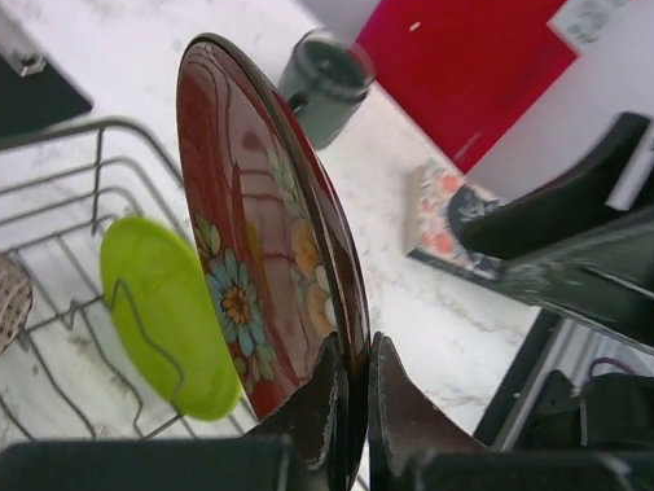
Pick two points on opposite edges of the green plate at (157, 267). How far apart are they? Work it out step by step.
True size ~ 14.4 cm
Edge pixels: (130, 216), (198, 418)
Size in pixels = sqrt((198 - 130)**2 + (418 - 216)**2) = 213 px
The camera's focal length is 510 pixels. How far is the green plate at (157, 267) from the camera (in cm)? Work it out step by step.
Distance = focal length * true size / size in pixels = 510 * 14.4 / 213 = 34.5 cm
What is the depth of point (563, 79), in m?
0.623
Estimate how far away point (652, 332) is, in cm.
22.5
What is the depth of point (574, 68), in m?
0.609
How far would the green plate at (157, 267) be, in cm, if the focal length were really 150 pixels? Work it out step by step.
Distance = focal length * true size / size in pixels = 150 * 14.4 / 213 = 10.1 cm
